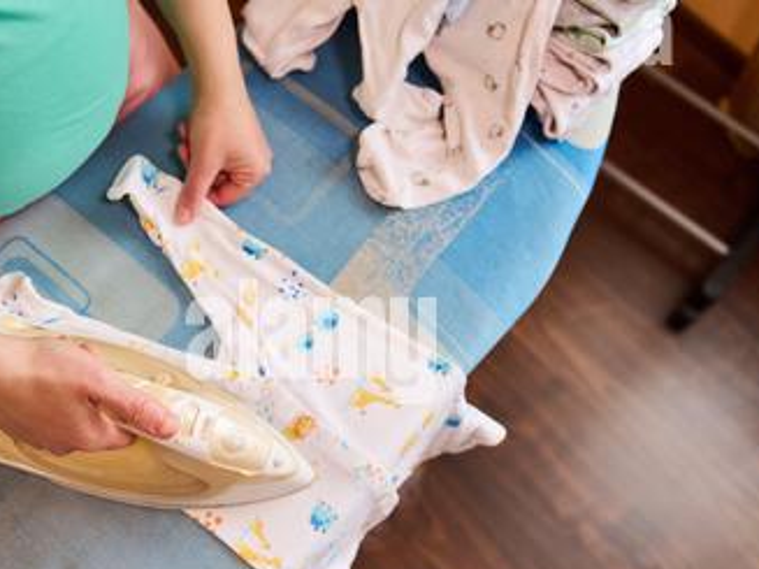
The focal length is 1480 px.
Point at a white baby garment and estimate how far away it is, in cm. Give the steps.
Position in the image: (295, 391)
Edges: (119, 177), (388, 512)
Size in the image = sqrt((388 - 119)^2 + (512 - 177)^2) = 430 px
Real size: about 31.2 cm
Depth = focal length * real size / size in the image = 1480 * 31.2 / 430 = 107.4 cm
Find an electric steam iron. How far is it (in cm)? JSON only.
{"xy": [145, 467], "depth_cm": 102.8}
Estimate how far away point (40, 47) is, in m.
0.962
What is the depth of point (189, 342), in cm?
108.1
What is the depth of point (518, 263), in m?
1.132
